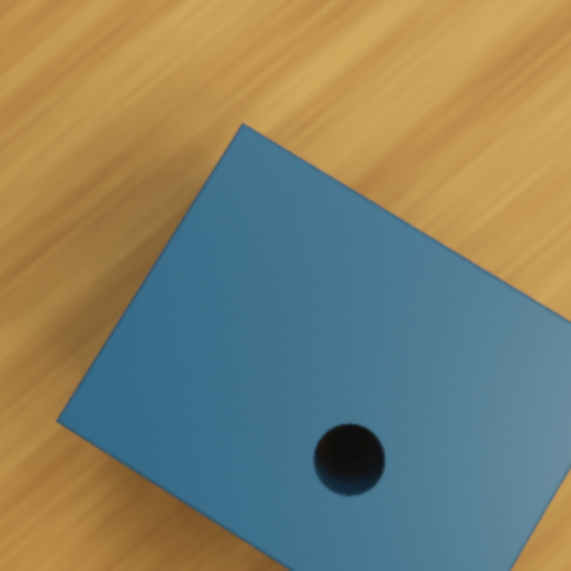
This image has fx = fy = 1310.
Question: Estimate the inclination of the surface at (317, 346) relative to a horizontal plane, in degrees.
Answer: 0

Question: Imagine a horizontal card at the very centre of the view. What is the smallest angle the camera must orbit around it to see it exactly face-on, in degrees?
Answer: 3

